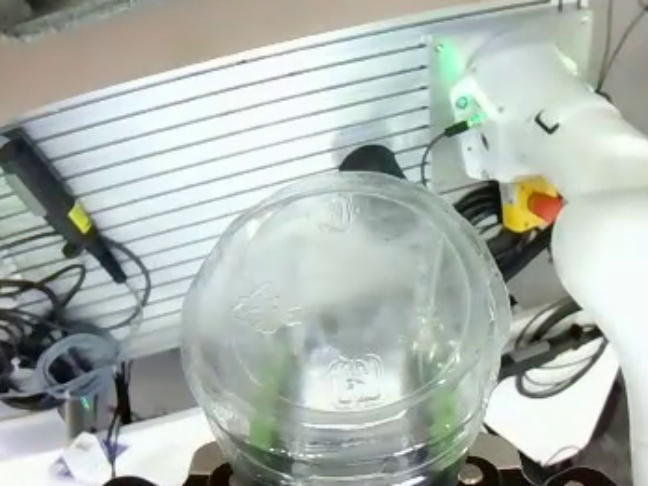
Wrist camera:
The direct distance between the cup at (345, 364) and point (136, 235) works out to 31.7 inches.
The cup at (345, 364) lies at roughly 3.6 inches from the camera.
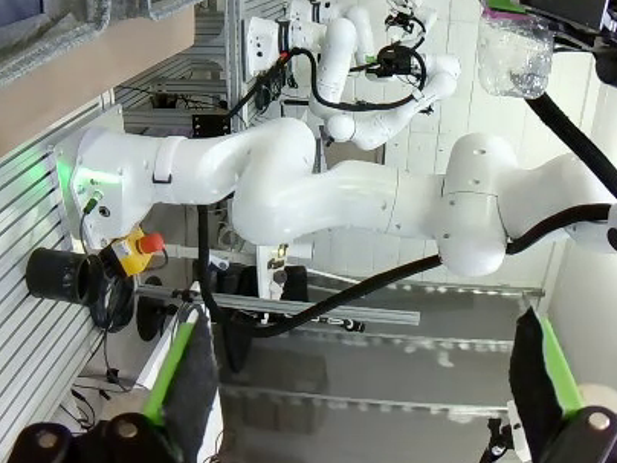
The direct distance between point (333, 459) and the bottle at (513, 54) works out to 113.5 inches.
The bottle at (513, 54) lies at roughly 14.5 inches from the camera.
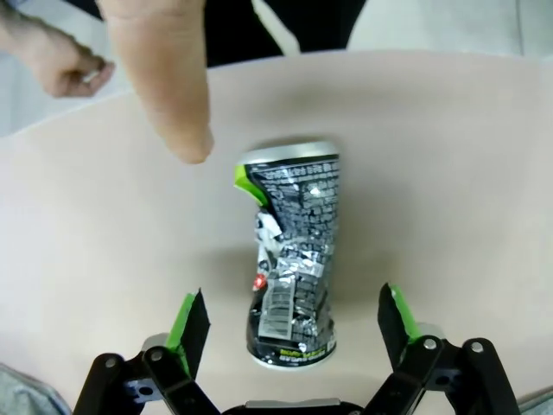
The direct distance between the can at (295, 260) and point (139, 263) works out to 4.7 inches.
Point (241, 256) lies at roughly 7.5 inches from the camera.
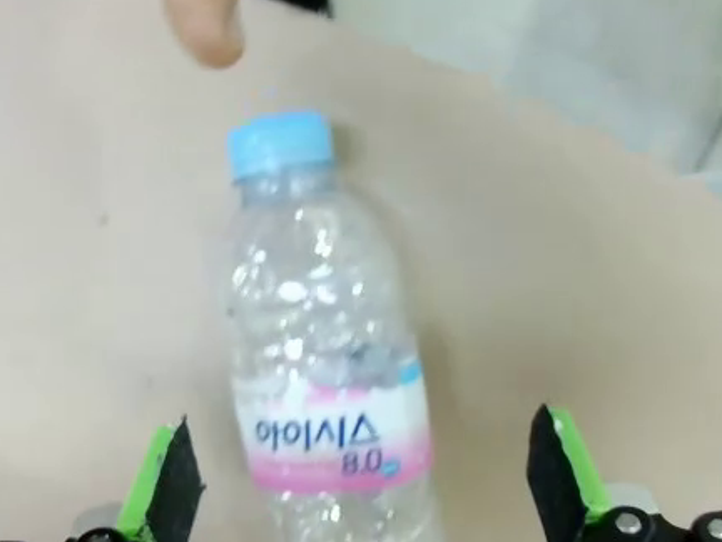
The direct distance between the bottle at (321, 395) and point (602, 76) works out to 42.9 inches.
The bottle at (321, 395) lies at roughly 6.6 inches from the camera.
